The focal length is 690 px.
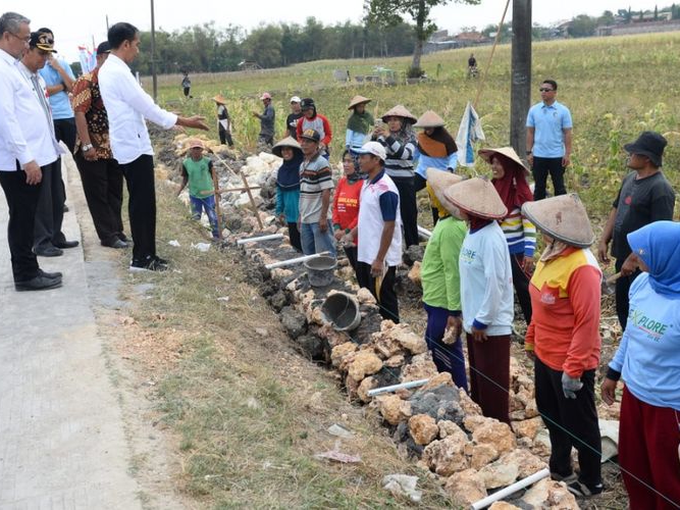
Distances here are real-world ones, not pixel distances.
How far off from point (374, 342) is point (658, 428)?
8.09 ft

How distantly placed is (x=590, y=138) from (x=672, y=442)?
487 inches

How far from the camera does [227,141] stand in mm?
18308

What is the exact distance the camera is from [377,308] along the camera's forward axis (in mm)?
5886

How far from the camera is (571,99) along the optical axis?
2134 cm

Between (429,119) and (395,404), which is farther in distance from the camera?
(429,119)

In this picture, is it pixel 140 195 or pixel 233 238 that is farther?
pixel 233 238

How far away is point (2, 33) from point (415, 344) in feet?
12.2

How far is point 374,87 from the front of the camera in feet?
107

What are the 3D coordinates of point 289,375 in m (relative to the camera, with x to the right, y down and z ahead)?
(-0.37, 0.87, 5.02)

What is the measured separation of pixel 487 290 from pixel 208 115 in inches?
819

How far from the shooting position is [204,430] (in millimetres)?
3592

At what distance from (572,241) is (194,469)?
2260 millimetres

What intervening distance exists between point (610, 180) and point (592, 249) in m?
2.88

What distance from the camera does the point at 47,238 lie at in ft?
20.9

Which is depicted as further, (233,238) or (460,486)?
(233,238)

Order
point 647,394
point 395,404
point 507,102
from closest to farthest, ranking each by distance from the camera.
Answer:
point 647,394
point 395,404
point 507,102

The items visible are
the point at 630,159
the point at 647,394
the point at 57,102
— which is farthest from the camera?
the point at 57,102

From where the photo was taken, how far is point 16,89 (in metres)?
5.15

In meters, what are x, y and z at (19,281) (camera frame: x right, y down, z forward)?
(-2.47, 0.20, 5.41)

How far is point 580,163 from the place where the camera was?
12.4 metres

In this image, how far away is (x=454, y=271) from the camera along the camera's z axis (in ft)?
15.4

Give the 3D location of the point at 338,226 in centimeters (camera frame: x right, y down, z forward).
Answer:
(-1, -27, 677)
